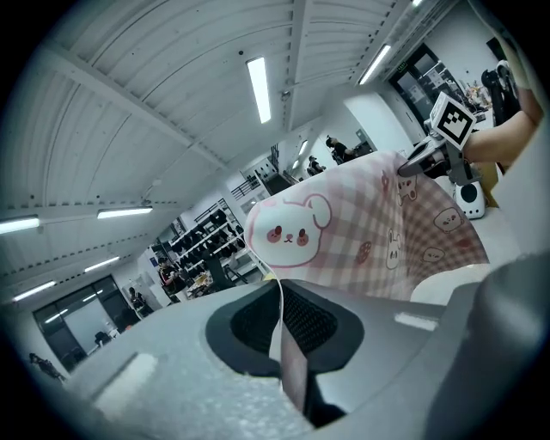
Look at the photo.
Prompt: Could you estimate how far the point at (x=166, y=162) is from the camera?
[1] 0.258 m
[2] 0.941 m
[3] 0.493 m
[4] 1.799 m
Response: [4] 1.799 m

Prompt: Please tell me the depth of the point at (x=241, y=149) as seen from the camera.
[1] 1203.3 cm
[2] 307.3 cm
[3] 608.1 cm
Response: [2] 307.3 cm

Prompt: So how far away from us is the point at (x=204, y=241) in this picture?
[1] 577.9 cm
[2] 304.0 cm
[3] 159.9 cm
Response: [2] 304.0 cm

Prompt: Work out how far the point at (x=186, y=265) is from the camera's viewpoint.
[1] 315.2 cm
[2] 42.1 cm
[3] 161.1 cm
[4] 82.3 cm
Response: [1] 315.2 cm

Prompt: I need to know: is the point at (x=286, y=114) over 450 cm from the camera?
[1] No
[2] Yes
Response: [1] No

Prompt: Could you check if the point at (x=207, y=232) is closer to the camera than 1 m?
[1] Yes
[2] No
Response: [2] No

